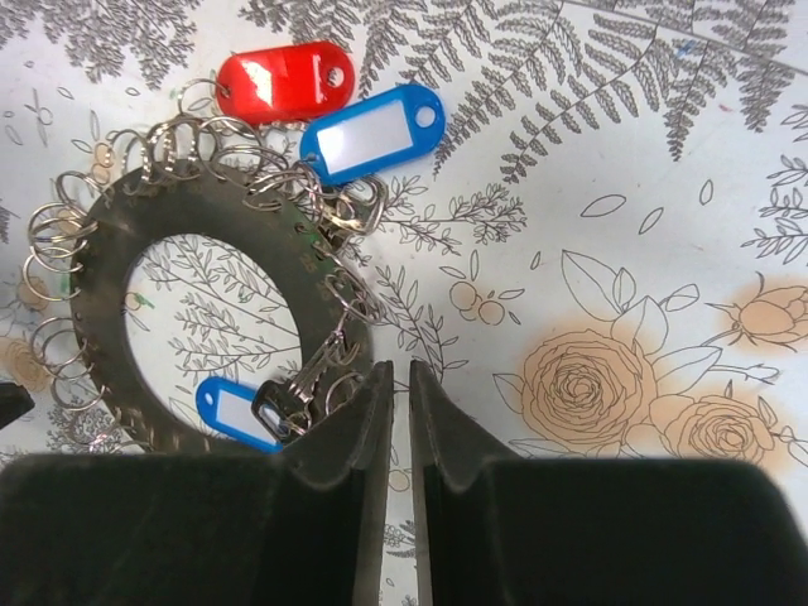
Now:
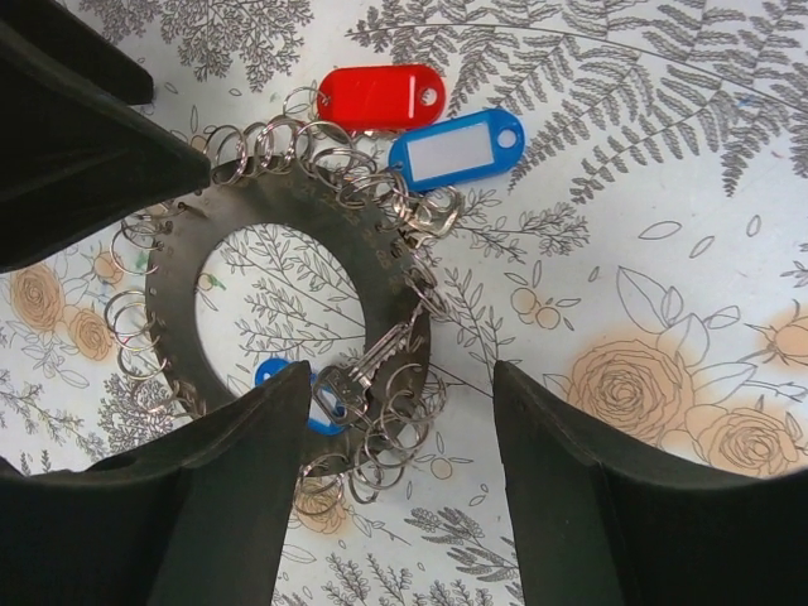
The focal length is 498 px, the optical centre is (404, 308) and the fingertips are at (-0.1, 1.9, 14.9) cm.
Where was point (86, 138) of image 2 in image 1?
out of view
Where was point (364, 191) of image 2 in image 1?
[278, 189]
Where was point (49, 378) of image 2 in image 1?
out of view
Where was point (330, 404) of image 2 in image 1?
[273, 422]
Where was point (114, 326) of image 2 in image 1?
[43, 355]
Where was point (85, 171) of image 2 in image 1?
out of view
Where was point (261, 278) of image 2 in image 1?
[188, 293]
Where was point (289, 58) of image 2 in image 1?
[183, 48]
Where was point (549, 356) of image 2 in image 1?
[497, 354]
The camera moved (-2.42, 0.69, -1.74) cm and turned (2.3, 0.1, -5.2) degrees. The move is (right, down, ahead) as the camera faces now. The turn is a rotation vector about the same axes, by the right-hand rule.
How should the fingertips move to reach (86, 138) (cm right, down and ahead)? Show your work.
In image 1: out of view, so can't triangulate
Depth ≈ 14.2 cm
Right of the camera = (x − centre x) × depth / focal length = (86 − 404) × 14.2 / 498 = -9.1 cm
Down from the camera = (y − centre y) × depth / focal length = (138 − 308) × 14.2 / 498 = -4.8 cm
Offset = (right, down, depth) − fingertips = (-9.1, -4.8, 14.2) − (-0.1, 1.9, 14.9) = (-9.0, -6.7, -0.7) cm
If I closed now, would that point be between the fingertips? no
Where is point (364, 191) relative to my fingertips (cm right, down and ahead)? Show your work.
In image 1: (278, 189)
Lens distortion: small
With the camera's turn undone = (278, 189) rotated by (-2.3, -0.1, 5.2) degrees = (289, 199)
Disparity in x = 289 − 364 = -75 px
Pixels from centre = 289 − 404 = -115 px
Depth = (focal length × move right − pixels from centre × move ahead) / disparity = (498 × (-2.42) − (-115) × (-1.74)) / (-75) = (-1205.16 − 200.1) / (-75) = -1405.26 / (-75) = 18.7 cm
Right of the camera = (x − centre x) × depth / focal length = (364 − 404) × 18.7 / 498 = -1.5 cm
Down from the camera = (y − centre y) × depth / focal length = (191 − 308) × 18.7 / 498 = -4.4 cm
Offset = (right, down, depth) − fingertips = (-1.5, -4.4, 18.7) − (-0.1, 1.9, 14.9) = (-1.4, -6.3, 3.8) cm
If I closed now, would that point be between the fingertips? no
